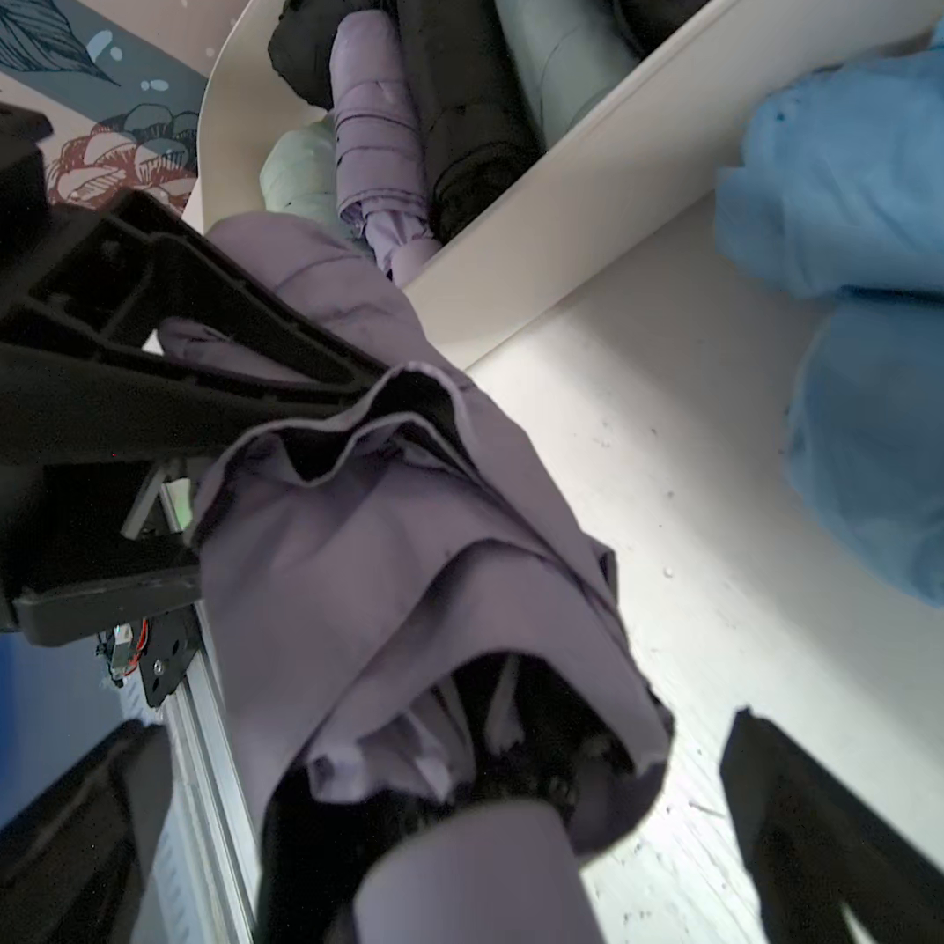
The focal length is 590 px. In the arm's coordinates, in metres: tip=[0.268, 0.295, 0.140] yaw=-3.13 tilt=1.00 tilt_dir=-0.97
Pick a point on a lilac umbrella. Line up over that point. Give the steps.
Lilac umbrella: at (395, 546)
Going straight down, the gripper lands at: (443, 747)
Gap right in the image ≈ 0.005 m, after correcting for the viewing angle (in raw pixels, the point is left of the landing spot)
Gap up in the image ≈ 0.028 m
Image right, in the arm's axes = (cos(yaw), sin(yaw)) = (cos(-3.13), sin(-3.13)) = (-1.000, -0.012)
Image up, in the arm's axes = (-sin(yaw), cos(yaw)) = (0.012, -1.000)
Move = gap right · image right + gap up · image up = 0.005 · (-1.000, -0.012) + 0.028 · (0.012, -1.000) = (-0.005, -0.028) m
Target = tip + move = (0.268, 0.295) + (-0.005, -0.028) = (0.263, 0.267) m
Length of the move = √((-0.005)² + (-0.028)²) = 0.028 m
Lined up to begin with (within 0.02 m)? 0.028 ≥ 0.02, so no
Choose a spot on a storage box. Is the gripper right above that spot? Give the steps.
Storage box: at (598, 189)
Going straight down, the gripper lands at: (443, 747)
Gap right in the image ≈ 0.002 m
Gap up in the image ≈ 0.140 m
Image right, in the arm's axes = (cos(yaw), sin(yaw)) = (cos(-3.13), sin(-3.13)) = (-1.000, -0.012)
Image up, in the arm's axes = (-sin(yaw), cos(yaw)) = (0.012, -1.000)
Move = gap right · image right + gap up · image up = 0.002 · (-1.000, -0.012) + 0.140 · (0.012, -1.000) = (0.000, -0.140) m
Target = tip + move = (0.268, 0.295) + (0.000, -0.140) = (0.268, 0.155) m
Length of the move = √(0.000² + (-0.140)²) = 0.140 m
Lined up (within 0.02 m)? 0.140 ≥ 0.02, so no
